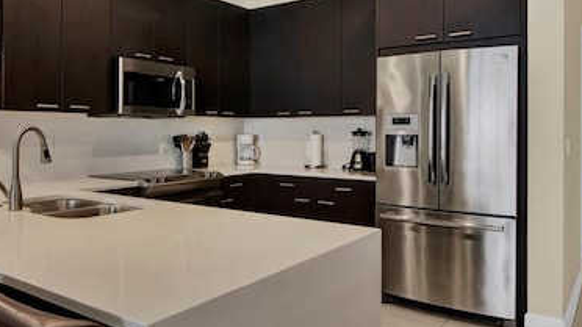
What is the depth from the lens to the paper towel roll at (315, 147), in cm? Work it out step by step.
Edges: (315, 131), (316, 168)
Actual span across the line of sight ~ 34.7 cm
Span in pixels = sqrt((316 - 315)**2 + (168 - 131)**2) = 37 px
Focal length ~ 500 px
Distance = focal length * actual span / span in pixels = 500 * 34.7 / 37 = 468.9 cm
